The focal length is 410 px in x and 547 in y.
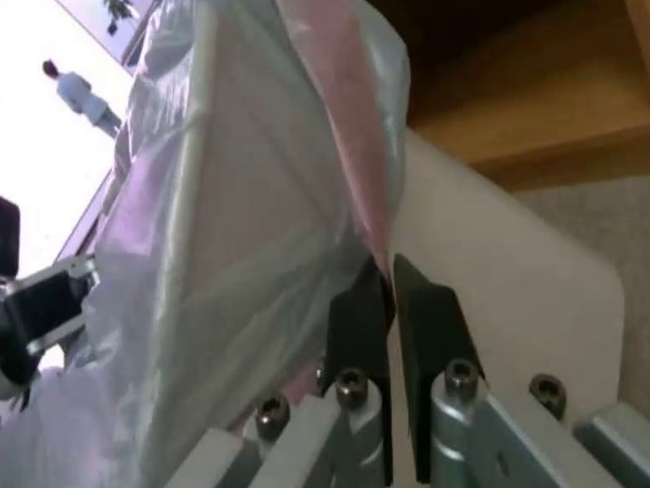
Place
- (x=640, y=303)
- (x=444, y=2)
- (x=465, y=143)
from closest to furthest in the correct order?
(x=640, y=303) → (x=465, y=143) → (x=444, y=2)

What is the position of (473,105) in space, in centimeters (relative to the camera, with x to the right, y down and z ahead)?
(21.3, -14.9, 57.1)

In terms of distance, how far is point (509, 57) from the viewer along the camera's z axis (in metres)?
0.553

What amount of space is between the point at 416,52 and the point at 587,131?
1.209 ft

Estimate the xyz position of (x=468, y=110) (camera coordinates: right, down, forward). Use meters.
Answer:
(0.207, -0.145, 0.575)

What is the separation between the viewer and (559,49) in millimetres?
486

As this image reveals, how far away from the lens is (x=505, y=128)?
504 millimetres

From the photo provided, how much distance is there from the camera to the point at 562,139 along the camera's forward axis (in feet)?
1.413

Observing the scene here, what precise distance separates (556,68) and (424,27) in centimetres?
30.1

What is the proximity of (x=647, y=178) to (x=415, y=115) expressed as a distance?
1.147 feet

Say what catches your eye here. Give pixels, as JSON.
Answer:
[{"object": "cream-white trash can", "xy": [507, 273]}]

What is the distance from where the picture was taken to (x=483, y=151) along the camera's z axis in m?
0.518

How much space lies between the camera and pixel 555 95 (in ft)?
1.520

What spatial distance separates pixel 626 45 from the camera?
1.355 ft

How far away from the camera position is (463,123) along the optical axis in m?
0.572

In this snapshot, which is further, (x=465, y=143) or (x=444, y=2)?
(x=444, y=2)

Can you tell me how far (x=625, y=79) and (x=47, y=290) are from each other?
529mm
